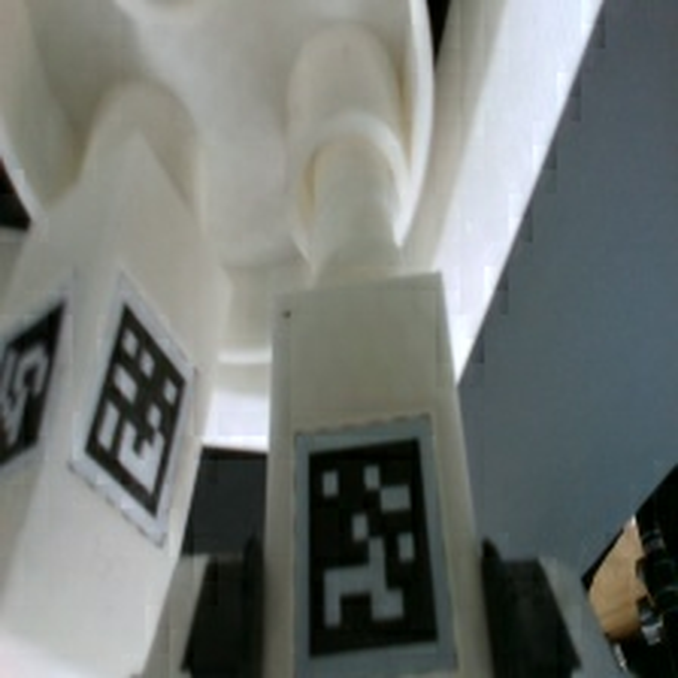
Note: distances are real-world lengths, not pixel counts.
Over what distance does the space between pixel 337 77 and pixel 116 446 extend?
0.212ft

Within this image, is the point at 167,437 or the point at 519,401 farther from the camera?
the point at 519,401

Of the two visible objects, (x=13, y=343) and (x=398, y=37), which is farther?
(x=398, y=37)

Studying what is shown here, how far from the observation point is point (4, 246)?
6.15 inches

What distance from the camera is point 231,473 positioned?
237mm

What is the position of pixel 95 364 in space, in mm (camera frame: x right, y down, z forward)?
(-49, 3, 94)

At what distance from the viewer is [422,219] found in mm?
135

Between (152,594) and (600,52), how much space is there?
0.474 feet

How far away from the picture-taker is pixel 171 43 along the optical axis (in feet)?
0.406

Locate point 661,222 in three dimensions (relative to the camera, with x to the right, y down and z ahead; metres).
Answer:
(0.113, -0.022, 0.171)

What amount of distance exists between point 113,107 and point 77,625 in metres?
0.075

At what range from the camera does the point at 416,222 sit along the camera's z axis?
0.453ft

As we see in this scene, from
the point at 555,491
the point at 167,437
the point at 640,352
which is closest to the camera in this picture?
the point at 167,437

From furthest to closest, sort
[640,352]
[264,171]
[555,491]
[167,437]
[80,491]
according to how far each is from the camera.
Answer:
[555,491], [640,352], [264,171], [167,437], [80,491]

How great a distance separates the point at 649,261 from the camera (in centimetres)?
18.1

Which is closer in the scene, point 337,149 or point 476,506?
point 337,149

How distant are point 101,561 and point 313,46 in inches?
3.28

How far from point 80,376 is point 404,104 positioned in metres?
0.084

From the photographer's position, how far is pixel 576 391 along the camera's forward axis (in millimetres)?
217

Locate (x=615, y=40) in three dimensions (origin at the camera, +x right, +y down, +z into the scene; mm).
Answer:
(78, -47, 138)

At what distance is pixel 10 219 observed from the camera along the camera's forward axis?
0.158 meters

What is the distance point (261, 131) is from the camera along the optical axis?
0.451 ft

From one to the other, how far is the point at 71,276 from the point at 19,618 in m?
0.038
